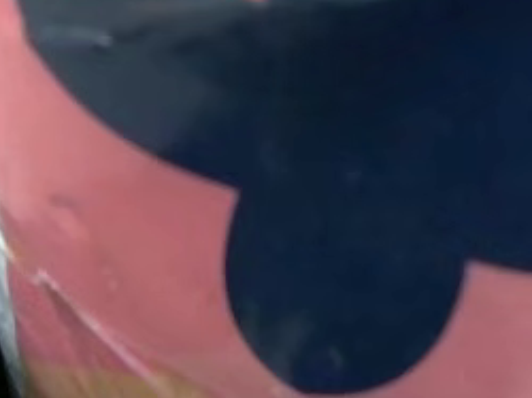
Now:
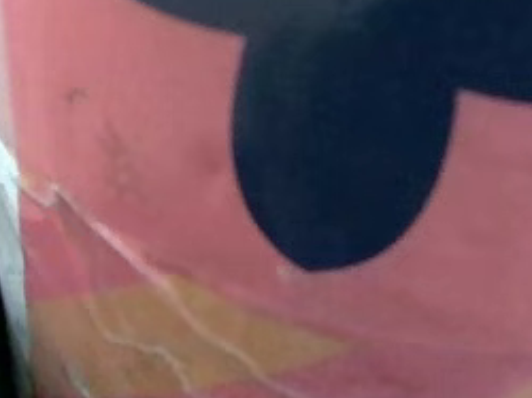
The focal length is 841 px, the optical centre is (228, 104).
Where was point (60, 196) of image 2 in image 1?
moved
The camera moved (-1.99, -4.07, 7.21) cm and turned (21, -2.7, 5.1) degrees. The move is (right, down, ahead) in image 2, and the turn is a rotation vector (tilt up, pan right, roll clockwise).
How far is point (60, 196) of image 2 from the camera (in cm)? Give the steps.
Match in image 1: it moved, so can't triangulate
Depth ≈ 5.5 cm
